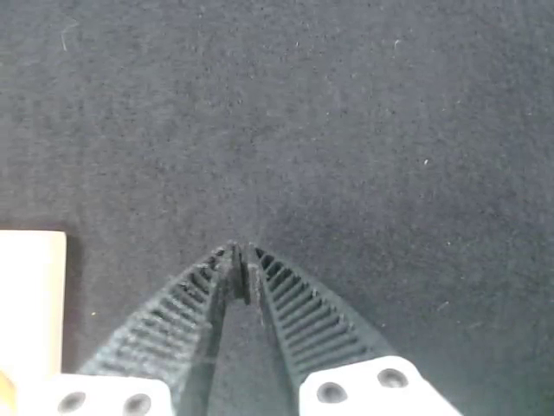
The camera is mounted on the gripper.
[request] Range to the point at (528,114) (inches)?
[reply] 5.8
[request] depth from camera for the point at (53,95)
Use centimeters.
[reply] 14.9
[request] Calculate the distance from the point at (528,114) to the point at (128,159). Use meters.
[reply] 0.151
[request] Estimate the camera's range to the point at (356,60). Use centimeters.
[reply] 15.1
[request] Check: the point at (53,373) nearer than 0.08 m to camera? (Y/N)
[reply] N
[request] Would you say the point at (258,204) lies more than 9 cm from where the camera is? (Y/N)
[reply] Y
